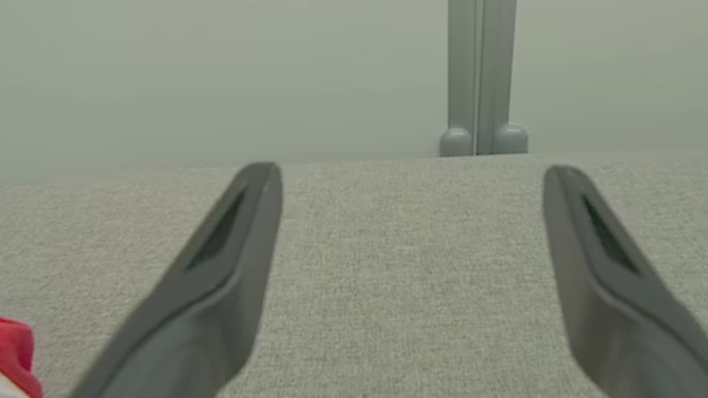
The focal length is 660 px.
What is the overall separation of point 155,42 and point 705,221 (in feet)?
1.931

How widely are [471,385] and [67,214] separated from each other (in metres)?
0.279

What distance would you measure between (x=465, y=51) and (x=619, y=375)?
701 millimetres

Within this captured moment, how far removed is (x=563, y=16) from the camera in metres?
0.721

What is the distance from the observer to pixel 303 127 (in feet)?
2.580

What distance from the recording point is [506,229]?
365 mm

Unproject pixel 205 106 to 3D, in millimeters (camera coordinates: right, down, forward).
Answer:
(-172, -109, 771)

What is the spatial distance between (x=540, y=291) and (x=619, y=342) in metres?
0.250

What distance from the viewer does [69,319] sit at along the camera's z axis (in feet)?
1.073

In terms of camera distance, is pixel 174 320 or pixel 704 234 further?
pixel 704 234

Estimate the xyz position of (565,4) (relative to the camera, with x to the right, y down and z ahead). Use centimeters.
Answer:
(23.8, -21.9, 71.4)

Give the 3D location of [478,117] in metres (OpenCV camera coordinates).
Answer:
(0.151, -0.100, 0.788)

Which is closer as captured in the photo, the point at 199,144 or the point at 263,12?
the point at 263,12

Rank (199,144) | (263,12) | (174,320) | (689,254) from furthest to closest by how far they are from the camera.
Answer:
(199,144)
(263,12)
(689,254)
(174,320)

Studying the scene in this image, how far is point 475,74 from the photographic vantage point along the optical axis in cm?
75.9

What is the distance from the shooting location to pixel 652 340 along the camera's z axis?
72 mm

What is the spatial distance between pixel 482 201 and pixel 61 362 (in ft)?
0.783

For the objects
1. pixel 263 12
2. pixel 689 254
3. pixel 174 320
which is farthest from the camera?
pixel 263 12

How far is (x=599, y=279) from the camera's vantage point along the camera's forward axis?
8.0 cm

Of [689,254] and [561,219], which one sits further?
[689,254]

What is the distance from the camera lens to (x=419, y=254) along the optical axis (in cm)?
34.9

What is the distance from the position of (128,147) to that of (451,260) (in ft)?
1.842

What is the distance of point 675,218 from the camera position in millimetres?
366
